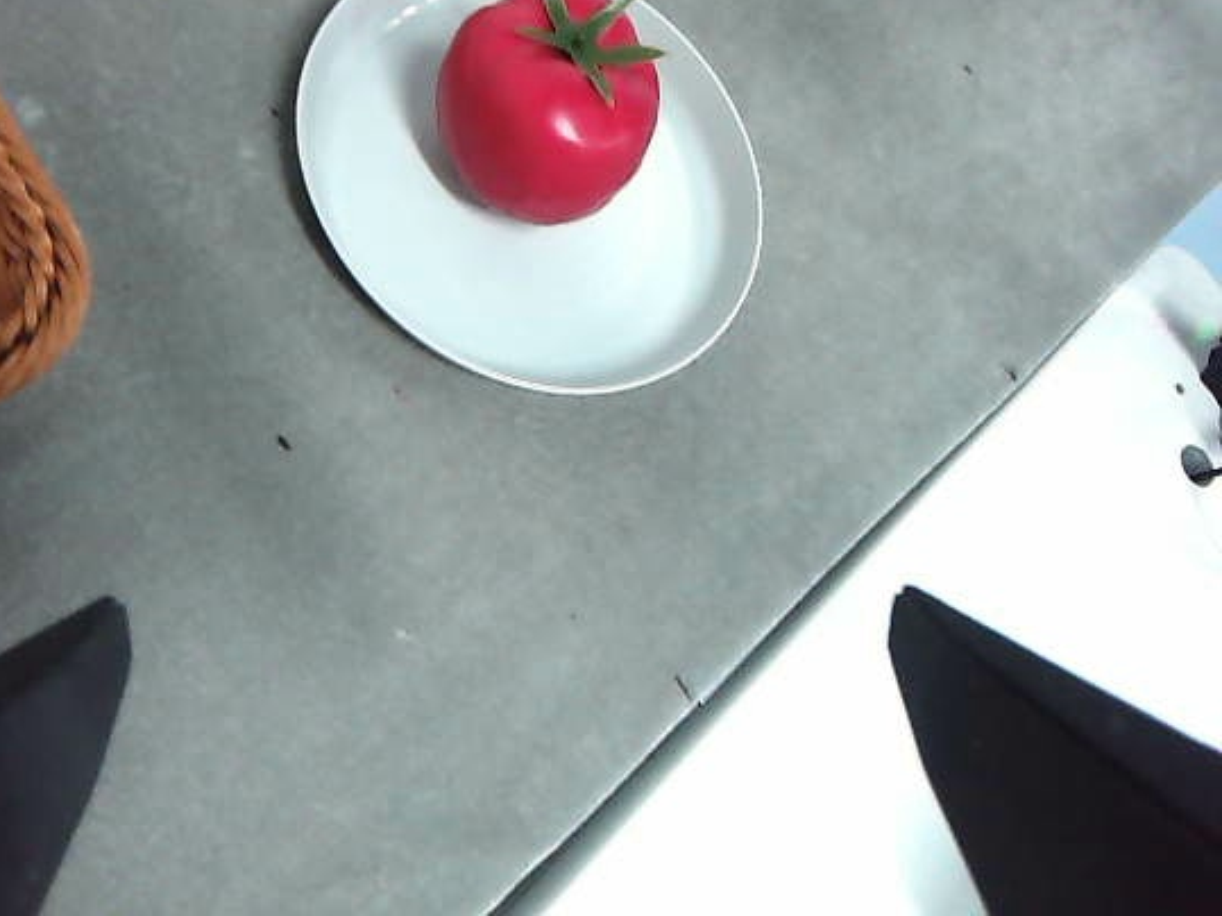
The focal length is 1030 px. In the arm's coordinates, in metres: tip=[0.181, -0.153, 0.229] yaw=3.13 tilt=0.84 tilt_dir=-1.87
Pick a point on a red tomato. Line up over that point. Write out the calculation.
Red tomato: pixel (545, 146)
Spot straight below the gripper: (305, 763)
Gap right in the image ≈ 0.053 m
Gap up in the image ≈ 0.183 m
Image right, in the arm's axes = (cos(yaw), sin(yaw)) = (cos(3.13), sin(3.13)) = (-1.000, 0.012)
Image up, in the arm's axes = (-sin(yaw), cos(yaw)) = (-0.012, -1.000)
Move = gap right × image right + gap up × image up = 0.053 × (-1.000, 0.012) + 0.183 × (-0.012, -1.000) = (-0.055, -0.182) m
New position = tip + move = (0.181, -0.153) + (-0.055, -0.182) = (0.126, -0.335) m
Distance to move = √((-0.055)² + (-0.182)²) = 0.190 m
Lined up already (within 0.02 m)? 0.190 ≥ 0.02, so no
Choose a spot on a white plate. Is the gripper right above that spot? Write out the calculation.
White plate: pixel (595, 304)
Spot straight below the gripper: (305, 763)
Gap right in the image ≈ 0.094 m
Gap up in the image ≈ 0.164 m
Image right, in the arm's axes = (cos(yaw), sin(yaw)) = (cos(3.13), sin(3.13)) = (-1.000, 0.012)
Image up, in the arm's axes = (-sin(yaw), cos(yaw)) = (-0.012, -1.000)
Move = gap right × image right + gap up × image up = 0.094 × (-1.000, 0.012) + 0.164 × (-0.012, -1.000) = (-0.096, -0.163) m
New position = tip + move = (0.181, -0.153) + (-0.096, -0.163) = (0.085, -0.316) m
Distance to move = √((-0.096)² + (-0.163)²) = 0.189 m
Lined up (within 0.02 m)? 0.189 ≥ 0.02, so no
